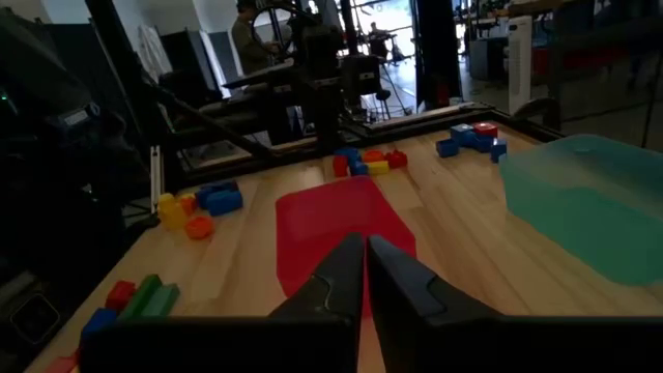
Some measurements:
Suppose the picture is rotated 180 degrees. Which side of the gripper would the green bar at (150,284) then be on, right or left?
Answer:
right
Suppose the image is cut in two down the middle and only the right piece is saved. Is the green bar in the saved piece?
Answer:
no
